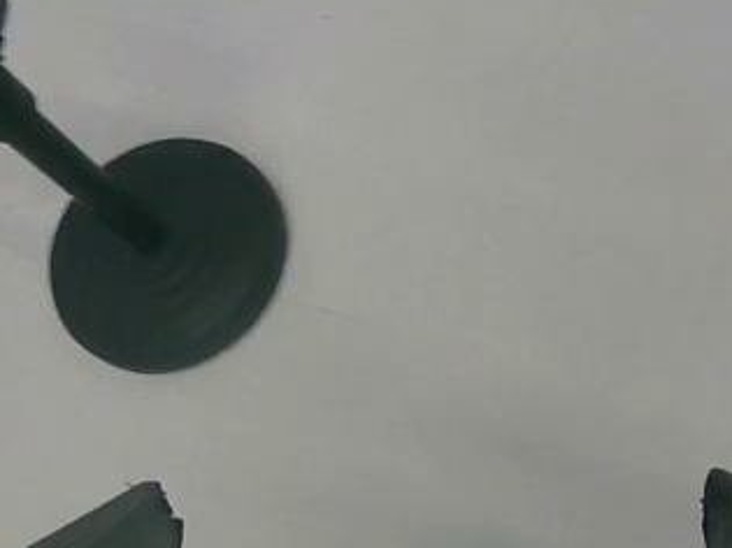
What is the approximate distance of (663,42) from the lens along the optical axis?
1.337 feet

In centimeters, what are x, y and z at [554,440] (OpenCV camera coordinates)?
(7.4, 6.5, 34.8)

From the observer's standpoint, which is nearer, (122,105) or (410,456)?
(410,456)

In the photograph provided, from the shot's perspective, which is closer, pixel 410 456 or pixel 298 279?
pixel 410 456

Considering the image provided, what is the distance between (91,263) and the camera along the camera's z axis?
1.386ft

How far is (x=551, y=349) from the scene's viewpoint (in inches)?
14.32

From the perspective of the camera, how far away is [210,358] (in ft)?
1.323

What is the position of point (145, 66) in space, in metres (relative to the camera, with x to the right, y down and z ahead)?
(-0.108, -0.102, 0.480)

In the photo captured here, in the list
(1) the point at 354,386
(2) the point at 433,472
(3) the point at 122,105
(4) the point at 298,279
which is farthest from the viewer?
(3) the point at 122,105

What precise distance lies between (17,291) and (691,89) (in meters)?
0.322

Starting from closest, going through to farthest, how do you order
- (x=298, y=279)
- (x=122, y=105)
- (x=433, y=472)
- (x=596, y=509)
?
1. (x=596, y=509)
2. (x=433, y=472)
3. (x=298, y=279)
4. (x=122, y=105)

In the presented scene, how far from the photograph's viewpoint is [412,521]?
35.0 cm

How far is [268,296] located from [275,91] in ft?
0.351

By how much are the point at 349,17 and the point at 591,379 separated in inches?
8.56

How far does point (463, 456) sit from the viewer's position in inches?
13.98

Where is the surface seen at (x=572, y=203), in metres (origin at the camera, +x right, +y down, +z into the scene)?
(0.089, -0.030, 0.388)

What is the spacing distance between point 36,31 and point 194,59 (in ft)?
0.316

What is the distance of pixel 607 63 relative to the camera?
1.347ft

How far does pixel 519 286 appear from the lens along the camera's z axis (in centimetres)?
37.9

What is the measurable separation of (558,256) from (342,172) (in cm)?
10.8

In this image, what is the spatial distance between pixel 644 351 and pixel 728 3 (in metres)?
0.168

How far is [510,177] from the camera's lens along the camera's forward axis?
0.401 meters

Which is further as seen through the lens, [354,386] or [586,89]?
[586,89]
